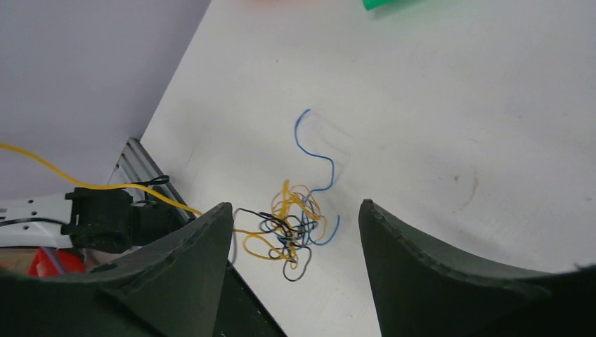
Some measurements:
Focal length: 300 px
Depth estimate for the spot at pixel x=438, y=135, please.
=> 28.5 cm or so.
How far does the spot at pixel x=459, y=230 lie from the point of view of this shot?
=> Maybe 25.6 cm.
Give me the range from the camera to the spot at pixel x=242, y=283.
=> Somewhere near 39.2 cm.
What depth does the camera see the spot at pixel x=527, y=171 at?
=> Close to 23.7 cm.
Figure out whether the spot at pixel x=85, y=196 or the spot at pixel x=555, y=145 is nearer the camera.
=> The spot at pixel x=555, y=145 is nearer.
What's the distance from my viewpoint to the spot at pixel x=470, y=114?
=> About 27.2 cm from the camera.
